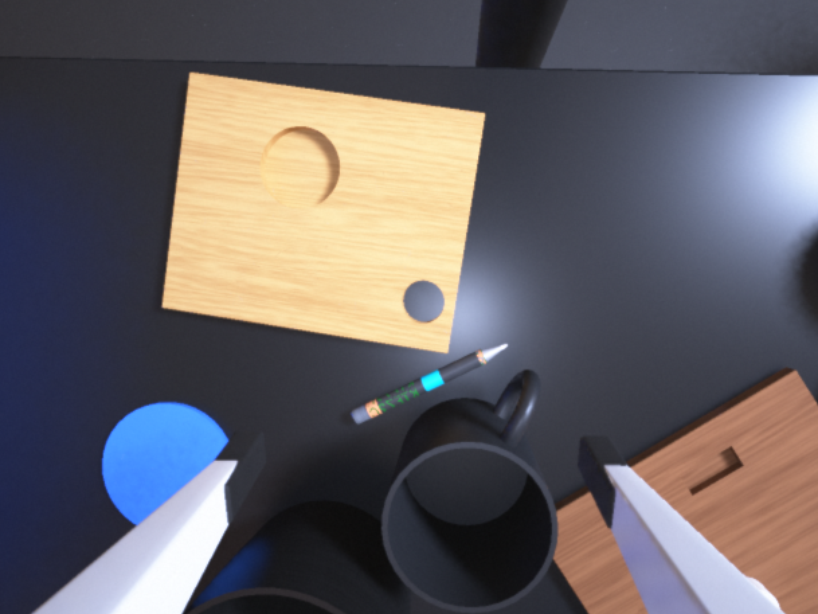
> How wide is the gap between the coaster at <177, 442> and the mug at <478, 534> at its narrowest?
11.4 centimeters.
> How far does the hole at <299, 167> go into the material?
0.8 centimeters.
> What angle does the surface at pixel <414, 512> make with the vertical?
0 deg.
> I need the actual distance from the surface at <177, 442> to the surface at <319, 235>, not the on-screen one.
17.2 centimeters.
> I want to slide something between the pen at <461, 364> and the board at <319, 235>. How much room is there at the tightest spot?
0.7 centimeters.
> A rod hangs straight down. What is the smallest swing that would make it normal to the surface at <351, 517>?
85 deg.
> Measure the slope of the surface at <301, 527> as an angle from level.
86 deg.
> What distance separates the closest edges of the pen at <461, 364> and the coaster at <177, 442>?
8.9 centimeters.
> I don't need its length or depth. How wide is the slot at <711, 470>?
1.5 centimeters.
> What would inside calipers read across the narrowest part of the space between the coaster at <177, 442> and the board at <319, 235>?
6.5 centimeters.
